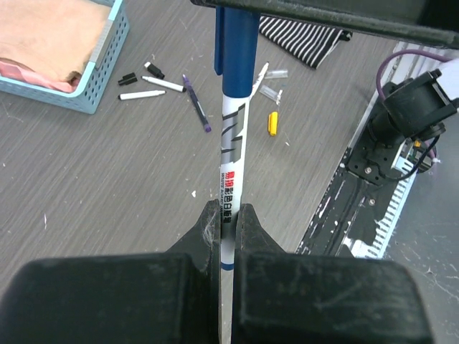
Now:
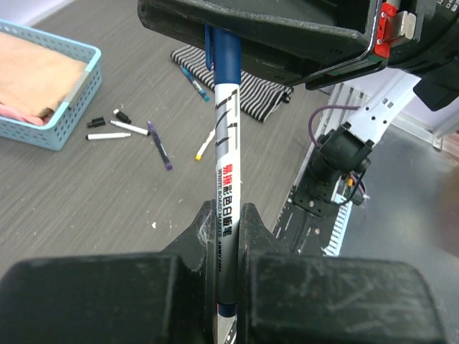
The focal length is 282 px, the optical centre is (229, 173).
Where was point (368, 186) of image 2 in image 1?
[442, 148]
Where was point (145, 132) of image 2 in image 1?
[180, 88]
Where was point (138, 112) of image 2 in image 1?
[171, 63]
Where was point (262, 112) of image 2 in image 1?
[316, 55]
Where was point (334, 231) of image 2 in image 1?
[392, 201]
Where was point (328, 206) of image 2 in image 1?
[388, 172]
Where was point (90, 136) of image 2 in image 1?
[122, 96]
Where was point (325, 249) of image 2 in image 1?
[379, 222]
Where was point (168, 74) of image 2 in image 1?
[203, 12]
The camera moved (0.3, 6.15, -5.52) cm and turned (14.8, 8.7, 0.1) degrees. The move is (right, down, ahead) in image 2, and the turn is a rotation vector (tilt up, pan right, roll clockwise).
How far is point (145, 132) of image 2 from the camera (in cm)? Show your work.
In image 1: (180, 88)
Lens distortion: small
Corrected for the turn = (180, 88) rotated by (-14.8, -8.7, -0.1) degrees = (137, 162)
Parallax in y = 162 - 132 = 30 px
Pixels from centre = 162 - 173 = -11 px
Depth = (focal length * move down - pixels from centre * move ahead) / parallax = (282 * 6.15 - (-11) * (-5.52)) / 30 = (1734.3 - 60.72) / 30 = 1673.58 / 30 = 55.8 cm
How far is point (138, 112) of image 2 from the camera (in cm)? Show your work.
In image 1: (171, 63)
Lens distortion: small
Corrected for the turn = (171, 63) rotated by (-14.8, -8.7, -0.1) degrees = (130, 138)
Parallax in y = 138 - 112 = 26 px
Pixels from centre = 138 - 173 = -35 px
Depth = (focal length * move down - pixels from centre * move ahead) / parallax = (282 * 6.15 - (-35) * (-5.52)) / 26 = (1734.3 - 193.2) / 26 = 1541.1 / 26 = 59.3 cm
